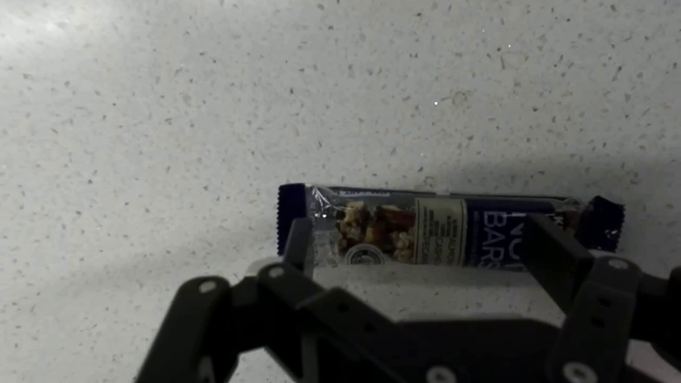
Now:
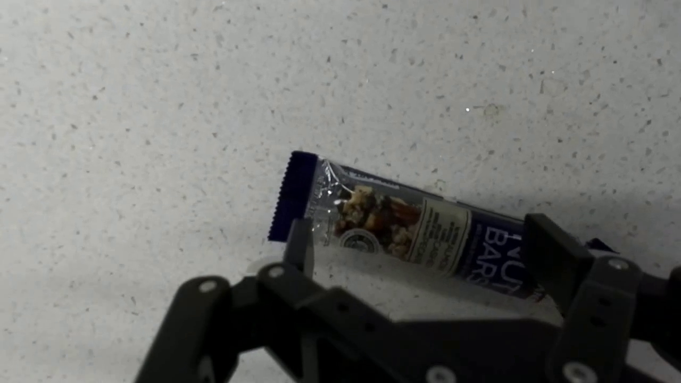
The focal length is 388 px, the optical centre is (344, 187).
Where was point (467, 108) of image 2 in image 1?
[435, 102]
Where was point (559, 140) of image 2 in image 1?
[535, 109]
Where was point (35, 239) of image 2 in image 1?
[70, 323]
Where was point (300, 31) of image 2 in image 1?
[258, 72]
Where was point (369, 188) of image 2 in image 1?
[360, 203]
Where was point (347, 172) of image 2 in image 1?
[336, 192]
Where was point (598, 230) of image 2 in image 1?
[599, 186]
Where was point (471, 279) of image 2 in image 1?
[482, 266]
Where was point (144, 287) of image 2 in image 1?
hidden
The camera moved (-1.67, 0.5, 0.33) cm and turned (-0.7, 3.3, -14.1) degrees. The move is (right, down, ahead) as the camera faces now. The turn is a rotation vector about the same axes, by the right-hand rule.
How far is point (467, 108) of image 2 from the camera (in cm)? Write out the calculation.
In image 1: (435, 102)
Lens distortion: small
Without the rotation = (435, 102) rotated by (0.7, -3.3, 14.1) degrees = (430, 120)
Parallax in x = 430 - 467 = -37 px
Pixels from centre = 430 - 344 = 86 px
Depth = (focal length · move right - pixels from centre · move ahead) / parallax = (388 · (-1.67) - 86 · 0.33) / (-37) = (-647.96 - 28.38) / (-37) = -676.34 / (-37) = 18.3 cm
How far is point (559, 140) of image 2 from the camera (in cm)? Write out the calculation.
In image 1: (535, 109)
Lens distortion: small
Without the rotation = (535, 109) rotated by (0.7, -3.3, 14.1) degrees = (522, 151)
Parallax in x = 522 - 559 = -37 px
Pixels from centre = 522 - 344 = 178 px
Depth = (focal length · move right - pixels from centre · move ahead) / parallax = (388 · (-1.67) - 178 · 0.33) / (-37) = (-647.96 - 58.74) / (-37) = -706.7 / (-37) = 19.1 cm
